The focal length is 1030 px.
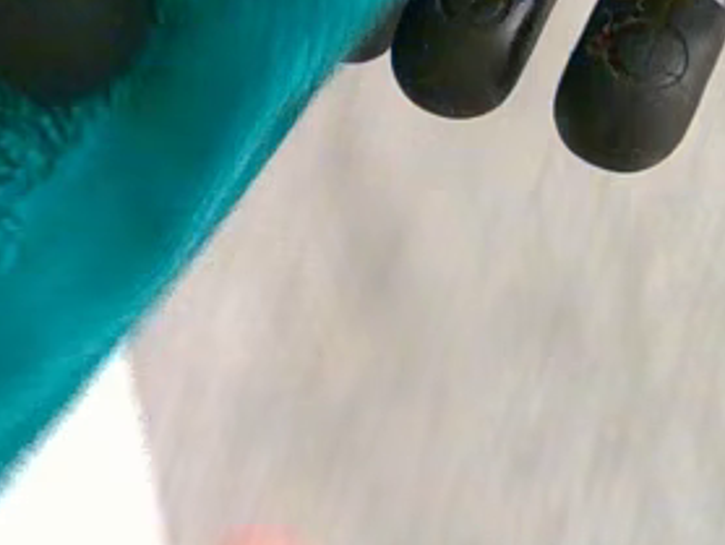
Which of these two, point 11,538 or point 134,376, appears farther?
point 134,376

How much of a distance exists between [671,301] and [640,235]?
0.130 ft

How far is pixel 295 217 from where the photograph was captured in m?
0.59

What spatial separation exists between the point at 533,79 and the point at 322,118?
0.12 meters

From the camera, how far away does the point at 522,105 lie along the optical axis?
0.56 m

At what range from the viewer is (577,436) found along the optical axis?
59.9 cm

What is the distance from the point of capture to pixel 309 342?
606 mm

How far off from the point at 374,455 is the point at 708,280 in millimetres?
212

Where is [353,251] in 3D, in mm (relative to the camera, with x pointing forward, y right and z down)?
(592, -6, -13)

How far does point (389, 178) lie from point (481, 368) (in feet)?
0.39

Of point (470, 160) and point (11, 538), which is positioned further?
point (470, 160)

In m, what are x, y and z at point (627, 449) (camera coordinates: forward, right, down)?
(0.598, 0.147, 0.097)

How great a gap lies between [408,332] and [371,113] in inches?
4.98

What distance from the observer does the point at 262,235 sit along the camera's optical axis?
0.60m

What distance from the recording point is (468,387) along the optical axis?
23.65 inches

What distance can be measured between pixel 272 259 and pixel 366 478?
0.14m

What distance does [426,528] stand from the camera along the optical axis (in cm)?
62.0

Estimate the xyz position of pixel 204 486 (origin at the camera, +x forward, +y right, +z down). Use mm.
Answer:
(630, -95, 126)

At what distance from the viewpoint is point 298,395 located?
2.010 ft

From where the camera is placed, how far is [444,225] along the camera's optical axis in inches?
22.99
